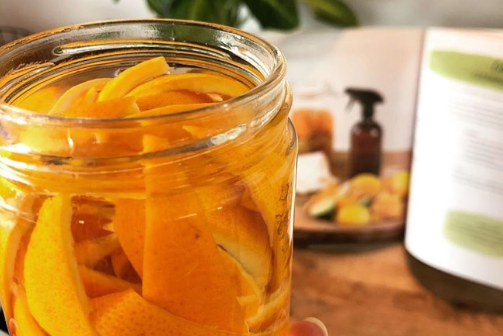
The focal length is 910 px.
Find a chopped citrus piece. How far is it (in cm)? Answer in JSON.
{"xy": [188, 265], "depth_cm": 28.7}
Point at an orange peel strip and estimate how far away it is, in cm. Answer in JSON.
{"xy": [192, 84], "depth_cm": 31.5}
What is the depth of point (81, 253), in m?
0.287
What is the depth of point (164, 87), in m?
0.314
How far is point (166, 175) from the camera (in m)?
0.284
